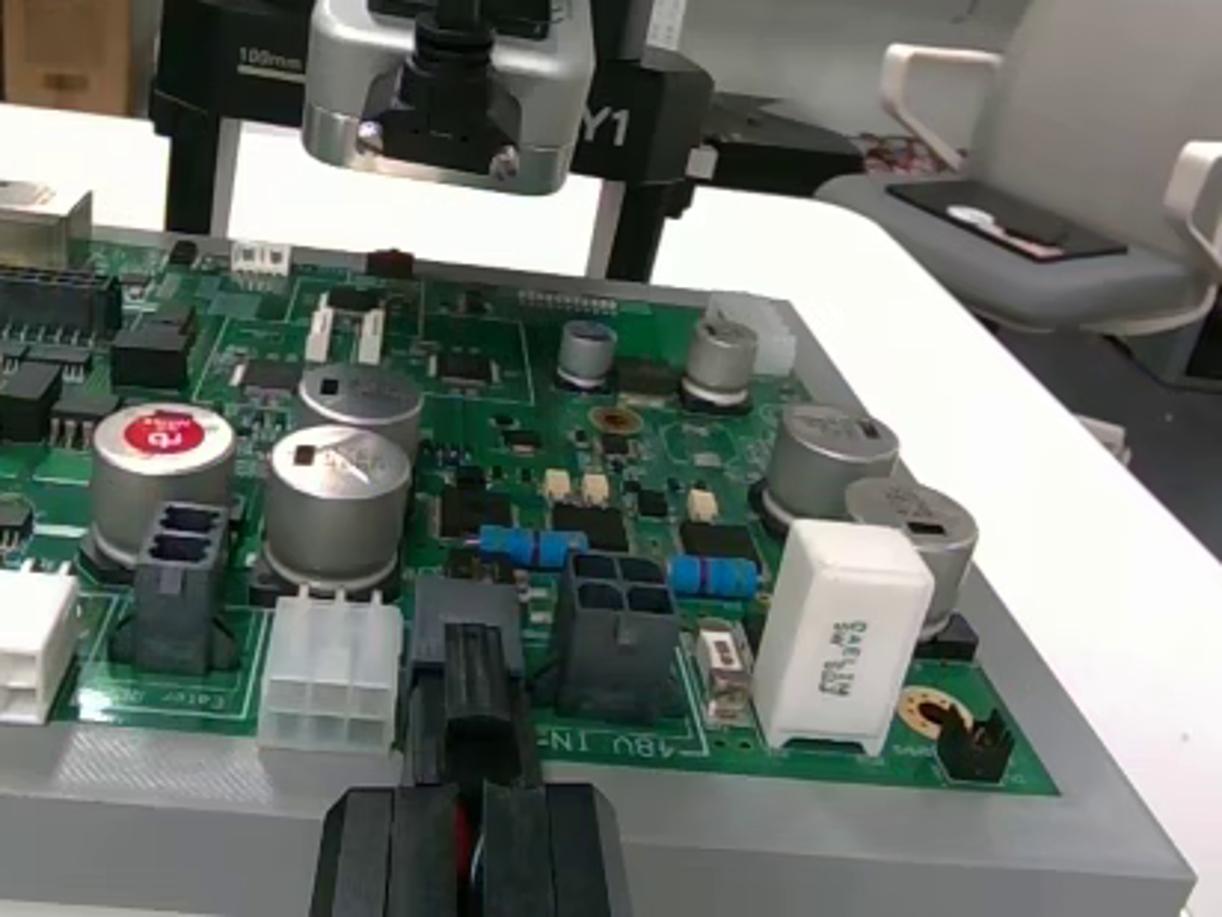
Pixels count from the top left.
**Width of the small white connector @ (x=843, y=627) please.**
0.015 metres

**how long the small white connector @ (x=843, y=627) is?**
0.025 metres

